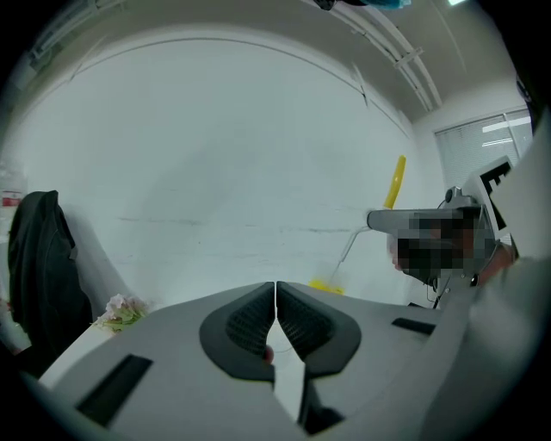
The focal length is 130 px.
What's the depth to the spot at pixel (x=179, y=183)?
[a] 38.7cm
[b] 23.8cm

[a]

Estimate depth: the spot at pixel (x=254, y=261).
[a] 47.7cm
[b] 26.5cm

[a]

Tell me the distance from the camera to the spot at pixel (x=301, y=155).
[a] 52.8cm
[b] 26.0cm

[a]

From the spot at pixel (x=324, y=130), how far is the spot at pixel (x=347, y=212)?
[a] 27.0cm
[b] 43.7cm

[b]

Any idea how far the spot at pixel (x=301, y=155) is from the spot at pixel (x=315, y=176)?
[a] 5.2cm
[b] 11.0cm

[b]

